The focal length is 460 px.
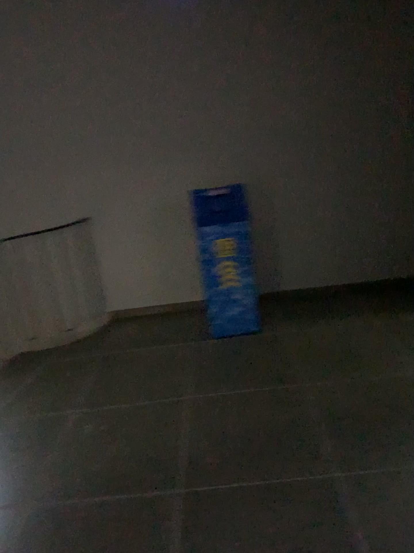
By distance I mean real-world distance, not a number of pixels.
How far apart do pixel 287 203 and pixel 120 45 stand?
1.75 meters

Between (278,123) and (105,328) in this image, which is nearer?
(278,123)

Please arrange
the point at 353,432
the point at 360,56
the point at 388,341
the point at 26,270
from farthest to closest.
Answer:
1. the point at 26,270
2. the point at 360,56
3. the point at 388,341
4. the point at 353,432

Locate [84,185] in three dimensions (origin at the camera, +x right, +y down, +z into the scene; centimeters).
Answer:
(-99, -69, 374)

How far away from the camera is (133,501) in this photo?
75.9 inches

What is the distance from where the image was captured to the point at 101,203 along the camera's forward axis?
12.4 feet

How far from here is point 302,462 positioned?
2.02 metres

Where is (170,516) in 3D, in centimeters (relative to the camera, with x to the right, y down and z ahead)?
(-14, 98, 183)

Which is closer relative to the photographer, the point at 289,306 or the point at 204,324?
the point at 204,324

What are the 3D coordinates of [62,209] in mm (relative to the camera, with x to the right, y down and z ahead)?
(-1185, -502, 3801)

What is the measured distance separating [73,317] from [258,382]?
6.60 ft

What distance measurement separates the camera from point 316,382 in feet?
8.57

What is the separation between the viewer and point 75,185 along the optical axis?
3.74m

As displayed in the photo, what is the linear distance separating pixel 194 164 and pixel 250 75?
786 mm

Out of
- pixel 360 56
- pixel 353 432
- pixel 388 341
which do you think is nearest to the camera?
pixel 353 432

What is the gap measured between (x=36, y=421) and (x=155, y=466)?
89cm

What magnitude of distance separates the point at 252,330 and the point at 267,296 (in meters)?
0.69

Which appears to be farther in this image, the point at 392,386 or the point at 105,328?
the point at 105,328

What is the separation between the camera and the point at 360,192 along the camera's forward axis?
3.74 metres

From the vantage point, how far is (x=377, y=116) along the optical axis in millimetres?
3576

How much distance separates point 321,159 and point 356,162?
276 millimetres

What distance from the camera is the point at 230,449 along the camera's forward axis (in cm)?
216

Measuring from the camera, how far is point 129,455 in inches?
87.0
